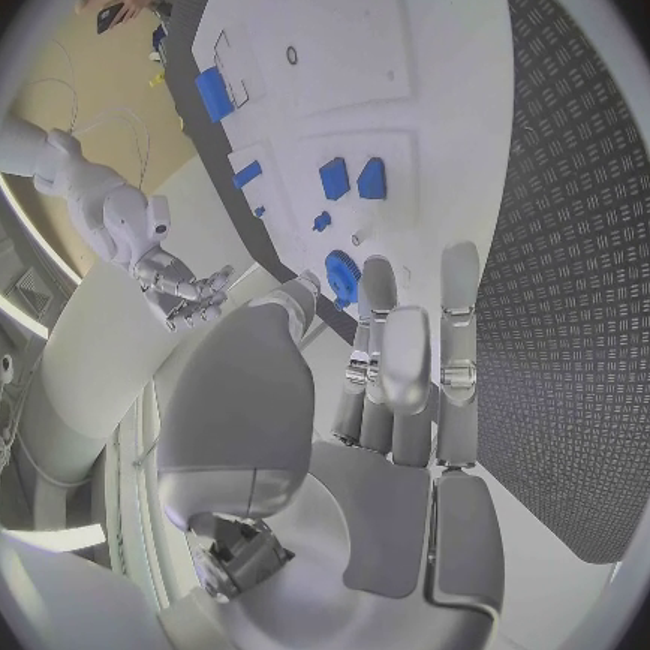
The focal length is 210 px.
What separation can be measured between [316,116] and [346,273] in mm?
130

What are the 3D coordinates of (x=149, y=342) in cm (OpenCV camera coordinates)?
(-101.9, 7.6, 92.3)

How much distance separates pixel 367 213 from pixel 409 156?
0.059 metres

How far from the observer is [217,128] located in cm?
28.9

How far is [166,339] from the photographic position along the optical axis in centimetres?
100.9

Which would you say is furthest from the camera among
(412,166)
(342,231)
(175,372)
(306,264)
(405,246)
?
(175,372)

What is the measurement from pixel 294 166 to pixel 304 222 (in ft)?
0.220

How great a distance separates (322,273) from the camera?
0.998 ft

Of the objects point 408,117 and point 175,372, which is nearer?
point 408,117

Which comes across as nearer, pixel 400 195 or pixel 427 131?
pixel 427 131

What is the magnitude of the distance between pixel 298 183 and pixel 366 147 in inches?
4.34

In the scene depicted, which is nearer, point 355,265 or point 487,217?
point 487,217

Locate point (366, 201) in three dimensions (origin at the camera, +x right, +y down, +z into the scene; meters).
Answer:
(0.032, -0.077, 0.146)

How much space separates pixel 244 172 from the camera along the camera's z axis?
0.714 feet

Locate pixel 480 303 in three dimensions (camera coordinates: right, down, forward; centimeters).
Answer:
(11.4, -1.3, 12.5)

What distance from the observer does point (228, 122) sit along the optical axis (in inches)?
9.17

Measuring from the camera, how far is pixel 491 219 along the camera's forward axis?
8.4cm

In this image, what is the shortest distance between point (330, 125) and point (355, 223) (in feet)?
0.238

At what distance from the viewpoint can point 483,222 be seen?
0.294ft

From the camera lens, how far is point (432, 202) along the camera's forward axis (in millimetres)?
109

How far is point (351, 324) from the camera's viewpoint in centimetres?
36.4

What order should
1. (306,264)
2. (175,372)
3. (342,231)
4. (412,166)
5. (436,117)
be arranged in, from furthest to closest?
(175,372), (306,264), (342,231), (412,166), (436,117)

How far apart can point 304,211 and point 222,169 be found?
349mm
